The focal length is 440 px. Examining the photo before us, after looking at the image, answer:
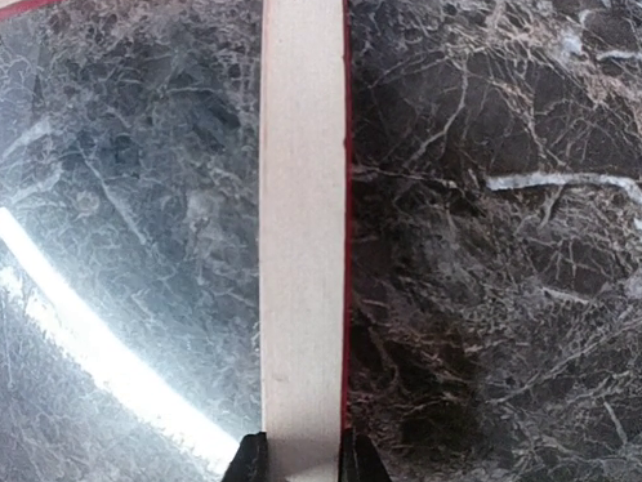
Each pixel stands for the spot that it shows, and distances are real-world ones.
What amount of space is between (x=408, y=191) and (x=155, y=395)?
8.6 cm

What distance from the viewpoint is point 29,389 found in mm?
118

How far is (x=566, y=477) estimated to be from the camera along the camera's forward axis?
0.099 metres

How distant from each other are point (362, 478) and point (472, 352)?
0.145 ft

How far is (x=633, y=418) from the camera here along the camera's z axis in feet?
0.314

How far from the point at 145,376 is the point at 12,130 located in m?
0.089

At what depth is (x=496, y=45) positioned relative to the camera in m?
0.097

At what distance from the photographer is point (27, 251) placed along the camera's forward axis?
0.116 meters

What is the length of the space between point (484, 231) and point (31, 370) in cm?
14.0

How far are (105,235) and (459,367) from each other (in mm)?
99

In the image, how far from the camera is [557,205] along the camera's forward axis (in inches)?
3.82

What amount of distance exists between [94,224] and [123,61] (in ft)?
0.154

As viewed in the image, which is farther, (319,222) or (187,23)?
(187,23)

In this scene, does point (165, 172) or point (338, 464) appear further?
point (165, 172)

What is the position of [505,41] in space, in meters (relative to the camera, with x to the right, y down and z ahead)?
(0.047, -0.049, 0.096)

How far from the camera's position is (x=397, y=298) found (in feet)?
0.337

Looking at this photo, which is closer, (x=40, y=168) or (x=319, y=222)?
(x=319, y=222)

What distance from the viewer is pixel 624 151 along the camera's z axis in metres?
0.094

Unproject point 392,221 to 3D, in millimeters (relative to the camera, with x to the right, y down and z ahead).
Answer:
(17, -5, 102)

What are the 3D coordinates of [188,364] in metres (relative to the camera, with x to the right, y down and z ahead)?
(-0.035, 0.033, 0.110)

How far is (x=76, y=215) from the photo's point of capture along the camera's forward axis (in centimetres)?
11.3
